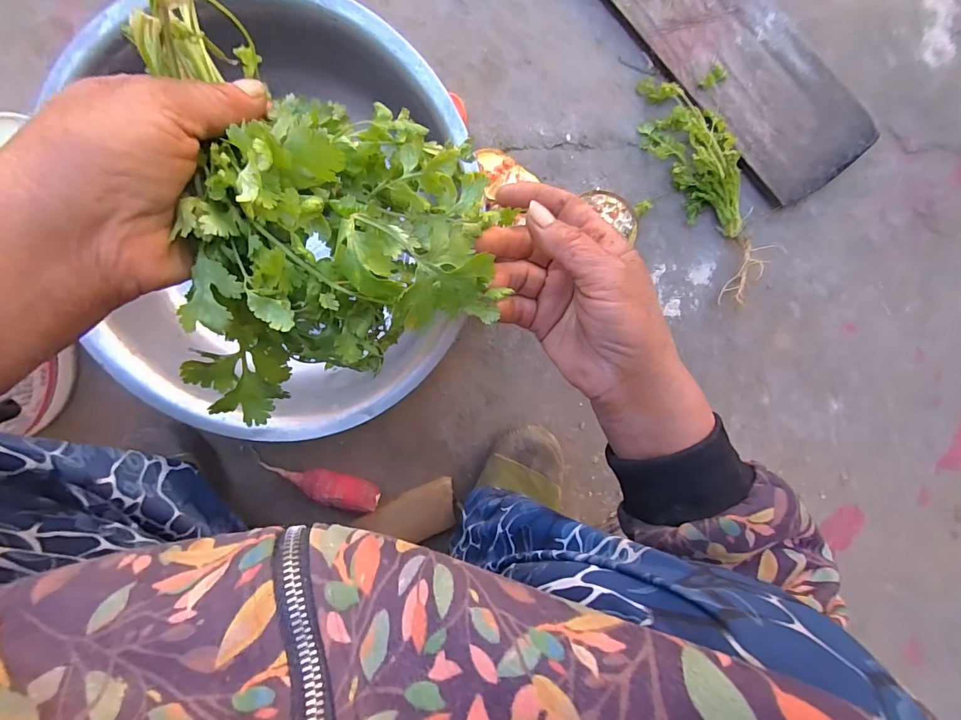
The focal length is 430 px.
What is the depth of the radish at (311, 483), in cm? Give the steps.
Opposite edges: (258, 463), (380, 494)
Actual span ≈ 13.8 cm
Span in pixels = √((380 − 258)² + (494 − 463)²) = 126 px
Depth = focal length × actual span ÷ span in pixels = 430 × 13.8 ÷ 126 = 47.1 cm
